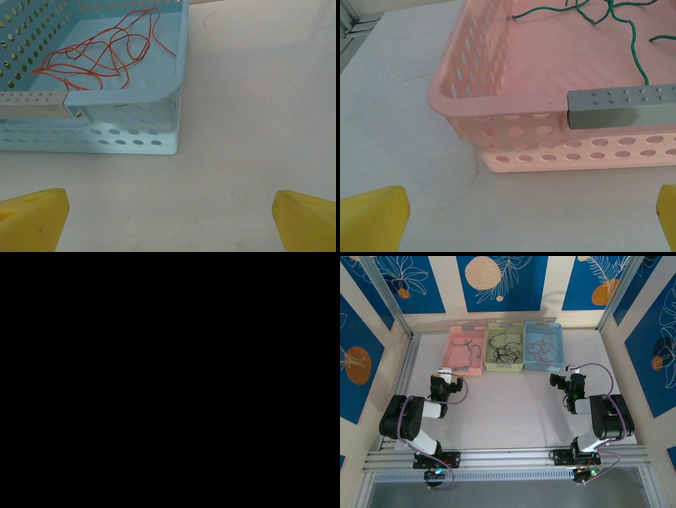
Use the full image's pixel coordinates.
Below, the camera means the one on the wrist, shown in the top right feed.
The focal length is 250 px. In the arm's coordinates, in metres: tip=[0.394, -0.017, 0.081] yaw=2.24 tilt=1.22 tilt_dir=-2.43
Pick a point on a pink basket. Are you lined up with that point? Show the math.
Pink basket: pixel (502, 102)
Spot straight below the gripper: (546, 247)
Offset right in the image ~ -0.010 m
Offset up in the image ~ 0.036 m
Image right, in the arm's axes = (cos(yaw), sin(yaw)) = (cos(2.24), sin(2.24)) = (-0.620, 0.784)
Image up, in the arm's axes = (-sin(yaw), cos(yaw)) = (-0.784, -0.620)
Move = offset right * image right + offset up * image up = -0.010 * (-0.620, 0.784) + 0.036 * (-0.784, -0.620) = (-0.022, -0.030) m
New position = tip + move = (0.394, -0.017) + (-0.022, -0.030) = (0.372, -0.047) m
Length of the move = sqrt((-0.022)**2 + (-0.030)**2) = 0.037 m
Lined up (within 0.02 m)? 0.037 >= 0.02, so no
